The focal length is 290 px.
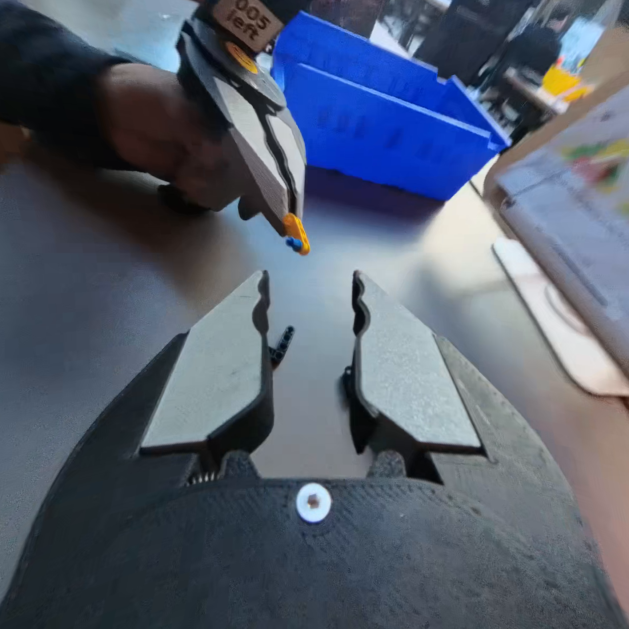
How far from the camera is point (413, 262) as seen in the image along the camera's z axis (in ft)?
1.103

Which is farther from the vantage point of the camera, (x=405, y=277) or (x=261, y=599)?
(x=405, y=277)

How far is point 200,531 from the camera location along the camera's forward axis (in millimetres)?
48

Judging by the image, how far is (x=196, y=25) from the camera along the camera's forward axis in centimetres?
17.3

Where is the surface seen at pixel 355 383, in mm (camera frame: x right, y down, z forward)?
(11, 18, 78)

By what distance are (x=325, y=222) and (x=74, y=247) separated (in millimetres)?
226

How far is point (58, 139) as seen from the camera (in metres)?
0.236

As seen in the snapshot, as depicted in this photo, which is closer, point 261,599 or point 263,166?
point 261,599

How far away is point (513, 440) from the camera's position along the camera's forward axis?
66 mm

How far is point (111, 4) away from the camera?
7.303 feet

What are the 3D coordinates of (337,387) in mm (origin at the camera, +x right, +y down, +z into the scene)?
(17, 54, 221)

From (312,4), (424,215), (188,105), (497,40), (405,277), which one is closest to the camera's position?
(188,105)

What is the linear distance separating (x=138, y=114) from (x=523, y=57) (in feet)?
12.646

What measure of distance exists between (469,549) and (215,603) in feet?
0.123

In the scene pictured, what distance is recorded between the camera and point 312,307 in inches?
9.98

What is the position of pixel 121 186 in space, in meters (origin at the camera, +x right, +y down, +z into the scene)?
(-0.172, -0.115, 0.256)

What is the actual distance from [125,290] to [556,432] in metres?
0.377

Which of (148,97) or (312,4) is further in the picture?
(312,4)

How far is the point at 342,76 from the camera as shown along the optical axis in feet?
1.473

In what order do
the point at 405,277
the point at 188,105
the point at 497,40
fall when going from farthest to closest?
the point at 497,40 > the point at 405,277 > the point at 188,105

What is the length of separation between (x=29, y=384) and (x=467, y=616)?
0.696 ft

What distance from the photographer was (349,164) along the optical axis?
1.240 ft

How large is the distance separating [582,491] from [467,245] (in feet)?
0.920
